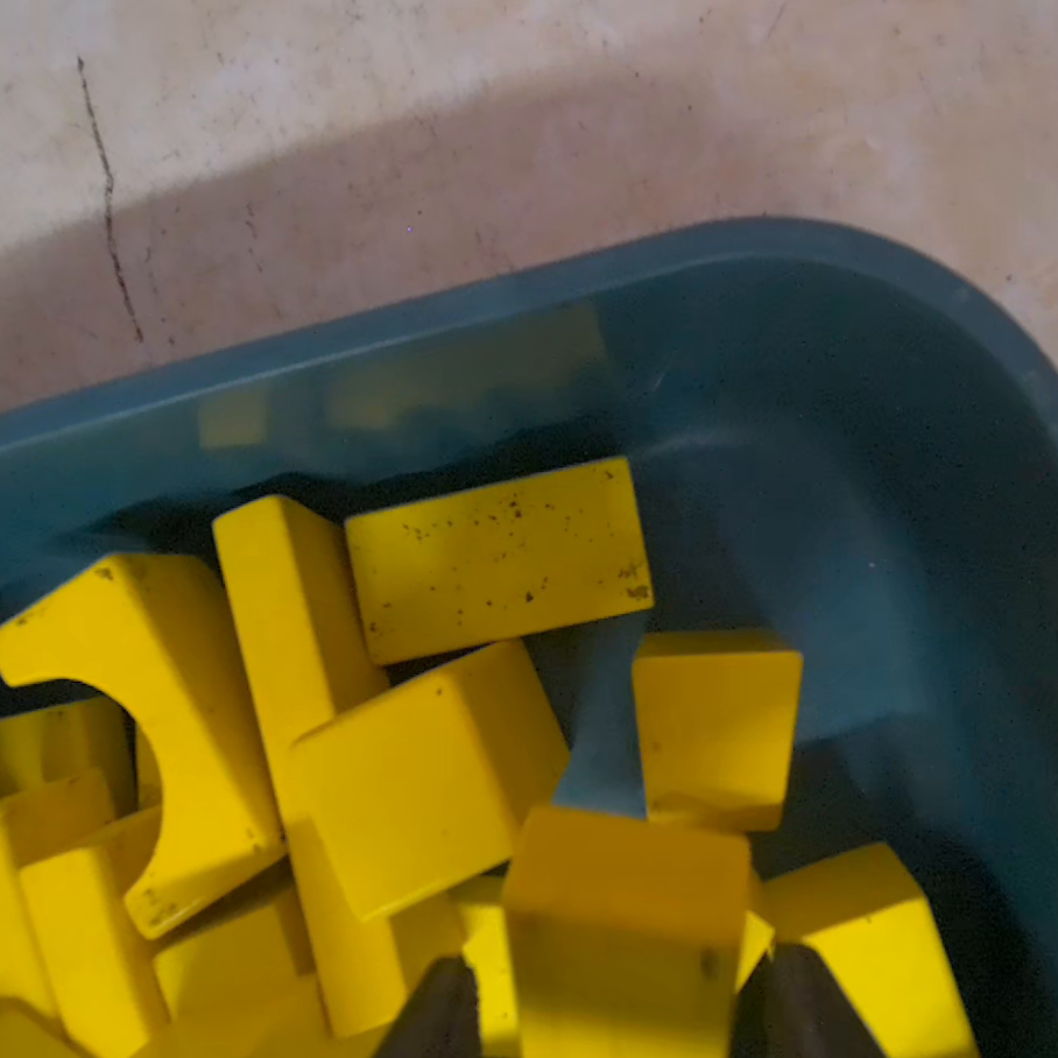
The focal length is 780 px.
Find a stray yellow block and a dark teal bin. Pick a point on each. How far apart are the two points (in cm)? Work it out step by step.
Stray yellow block: pixel (517, 557), depth ≈ 16.2 cm
Dark teal bin: pixel (852, 430), depth ≈ 16.1 cm
Difference in the image plane ≈ 7.3 cm
Depth difference = 16.2 − 16.1 = 0.1 cm
Straight-line distance = √(difference in the image plane² + depth difference²) = √(7.3² + 0.1²) = 7.3 cm
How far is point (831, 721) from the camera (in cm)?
17.0
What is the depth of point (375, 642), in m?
0.162
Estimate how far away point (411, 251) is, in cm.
18.2
